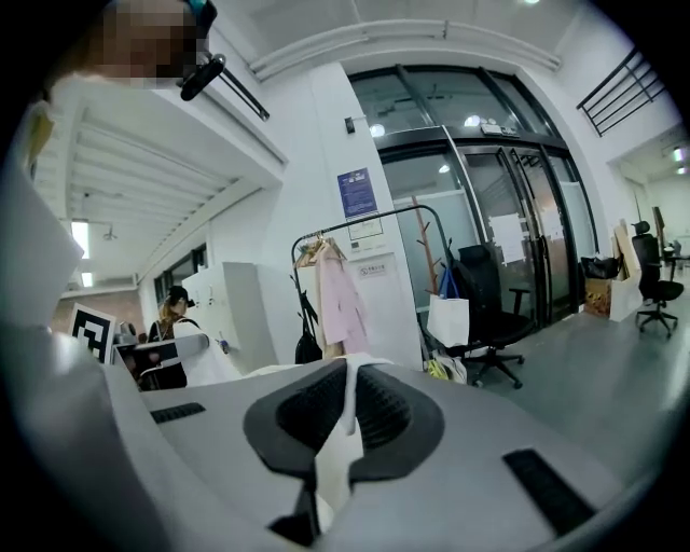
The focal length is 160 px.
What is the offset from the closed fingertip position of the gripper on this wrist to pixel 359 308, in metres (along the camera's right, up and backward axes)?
(0.081, -0.180, -1.141)

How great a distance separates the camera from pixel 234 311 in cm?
131.1

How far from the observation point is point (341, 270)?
1.15m

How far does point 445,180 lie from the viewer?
63.77 inches

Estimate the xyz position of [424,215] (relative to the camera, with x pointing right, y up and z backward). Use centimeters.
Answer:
(81.9, 70.6, -164.1)

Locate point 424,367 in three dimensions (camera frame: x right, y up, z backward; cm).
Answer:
(72.4, -86.1, -139.8)

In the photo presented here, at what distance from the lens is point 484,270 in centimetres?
142.5

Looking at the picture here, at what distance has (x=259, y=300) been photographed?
1652 mm

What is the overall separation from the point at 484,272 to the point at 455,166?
128.0 centimetres

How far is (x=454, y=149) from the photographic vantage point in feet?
4.59

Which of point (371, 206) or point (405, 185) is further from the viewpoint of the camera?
point (405, 185)

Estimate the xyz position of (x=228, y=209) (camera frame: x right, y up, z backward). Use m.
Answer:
(-1.644, 0.935, -1.797)

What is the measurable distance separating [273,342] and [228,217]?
5.663ft

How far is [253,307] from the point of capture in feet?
5.11

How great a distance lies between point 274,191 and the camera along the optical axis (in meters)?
1.62

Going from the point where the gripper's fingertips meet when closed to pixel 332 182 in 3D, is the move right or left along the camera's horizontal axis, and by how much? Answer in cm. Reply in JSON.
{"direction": "left", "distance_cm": 16.5}

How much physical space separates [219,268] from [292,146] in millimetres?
1601

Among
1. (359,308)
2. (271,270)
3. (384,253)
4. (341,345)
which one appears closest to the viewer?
(341,345)

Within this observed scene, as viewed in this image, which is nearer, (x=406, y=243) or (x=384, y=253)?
(x=384, y=253)

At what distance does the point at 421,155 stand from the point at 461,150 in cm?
52.2

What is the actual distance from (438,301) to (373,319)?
0.67 meters

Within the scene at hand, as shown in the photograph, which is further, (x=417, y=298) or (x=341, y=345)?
(x=417, y=298)

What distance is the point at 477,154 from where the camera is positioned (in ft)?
4.66

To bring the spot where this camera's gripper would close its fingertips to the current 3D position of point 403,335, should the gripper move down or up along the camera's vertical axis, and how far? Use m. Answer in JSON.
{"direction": "down", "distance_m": 0.476}

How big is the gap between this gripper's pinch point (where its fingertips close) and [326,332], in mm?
779

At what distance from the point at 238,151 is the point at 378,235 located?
4.588 ft

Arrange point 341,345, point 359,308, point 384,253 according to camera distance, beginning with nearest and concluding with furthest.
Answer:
point 341,345 → point 359,308 → point 384,253
